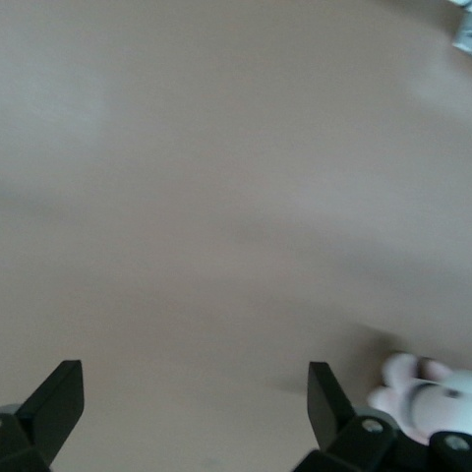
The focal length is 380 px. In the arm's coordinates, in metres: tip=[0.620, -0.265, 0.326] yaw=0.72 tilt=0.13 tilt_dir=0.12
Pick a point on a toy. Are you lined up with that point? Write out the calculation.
Toy: at (450, 400)
Going straight down, the gripper lands at: (184, 248)
Gap right in the picture: about 0.285 m
Gap up in the picture: about -0.159 m
Picture right, in the arm's axes = (cos(yaw), sin(yaw)) = (cos(0.72), sin(0.72)) = (0.752, 0.659)
Picture up, in the arm's axes = (-sin(yaw), cos(yaw)) = (-0.659, 0.752)
Move = gap right * picture right + gap up * picture up = 0.285 * (0.752, 0.659) + (-0.159) * (-0.659, 0.752) = (0.319, 0.068) m
Goal = tip + move = (0.620, -0.265) + (0.319, 0.068) = (0.939, -0.197) m
Distance to move = sqrt(0.319^2 + 0.068^2) = 0.326 m
Lined up (within 0.02 m)? 0.326 >= 0.02, so no
